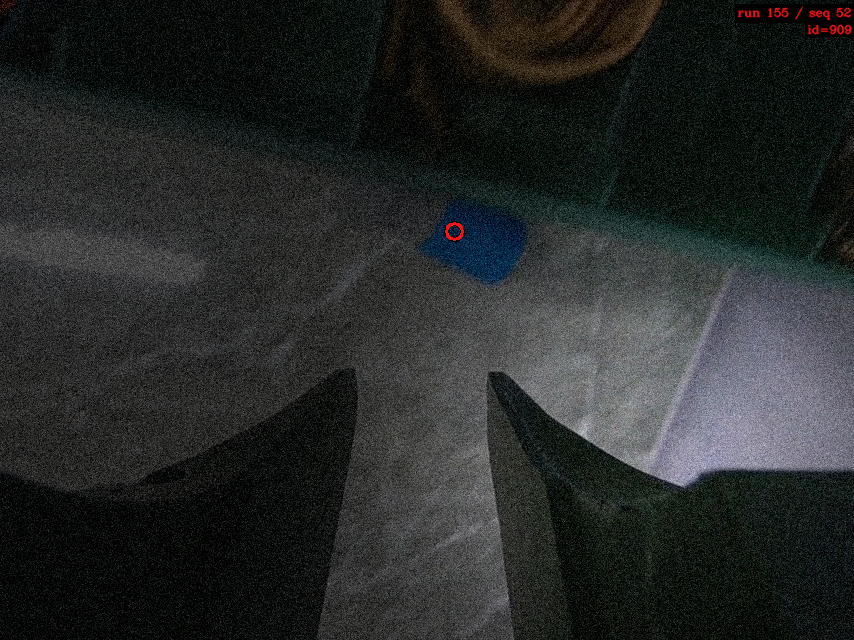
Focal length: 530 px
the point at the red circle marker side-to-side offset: Right by 1.1 cm.
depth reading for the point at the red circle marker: 17.6 cm.
